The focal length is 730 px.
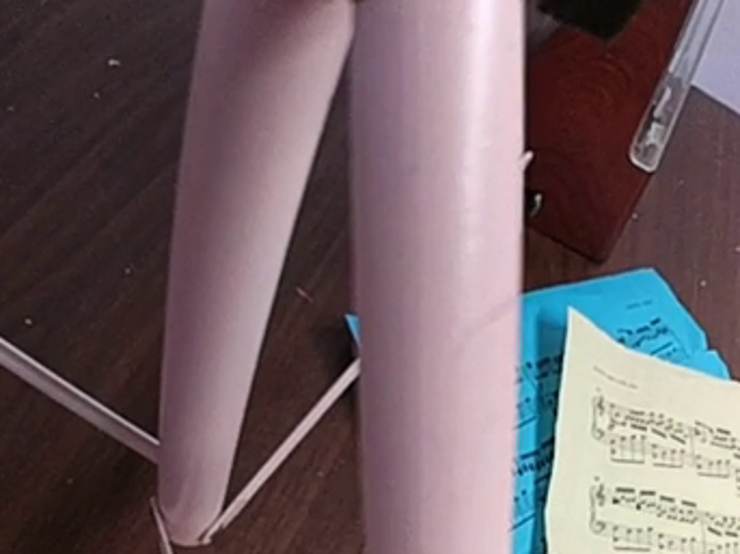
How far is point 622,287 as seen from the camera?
0.382 m

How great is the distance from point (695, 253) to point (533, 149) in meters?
0.144

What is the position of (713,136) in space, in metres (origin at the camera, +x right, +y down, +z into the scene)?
(0.277, -0.119, 0.540)

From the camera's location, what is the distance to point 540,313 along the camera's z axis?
1.161ft

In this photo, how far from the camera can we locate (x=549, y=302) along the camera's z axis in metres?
0.359

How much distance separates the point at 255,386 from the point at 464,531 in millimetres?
239

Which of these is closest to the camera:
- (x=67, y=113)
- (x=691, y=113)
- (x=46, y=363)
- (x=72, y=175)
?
(x=46, y=363)

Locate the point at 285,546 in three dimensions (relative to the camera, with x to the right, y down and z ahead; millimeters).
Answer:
(-31, 96, 247)

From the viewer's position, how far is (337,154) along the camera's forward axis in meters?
0.390

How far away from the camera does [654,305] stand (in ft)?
1.255

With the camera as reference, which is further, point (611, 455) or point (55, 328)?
point (611, 455)

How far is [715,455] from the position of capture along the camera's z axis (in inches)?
12.72

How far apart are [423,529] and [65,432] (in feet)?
0.762

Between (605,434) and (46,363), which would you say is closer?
(46,363)

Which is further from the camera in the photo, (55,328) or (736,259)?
(736,259)

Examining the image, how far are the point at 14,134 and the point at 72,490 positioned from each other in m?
0.193

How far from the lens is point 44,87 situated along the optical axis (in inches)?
14.31

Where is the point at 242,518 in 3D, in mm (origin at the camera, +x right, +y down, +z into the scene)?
(-47, 87, 250)

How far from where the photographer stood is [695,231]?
0.444m

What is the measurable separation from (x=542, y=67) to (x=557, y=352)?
140mm

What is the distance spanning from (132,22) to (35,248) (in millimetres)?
188

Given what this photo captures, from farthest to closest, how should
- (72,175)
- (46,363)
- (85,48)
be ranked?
(85,48)
(72,175)
(46,363)

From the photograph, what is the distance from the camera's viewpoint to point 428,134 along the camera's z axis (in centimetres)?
5.0
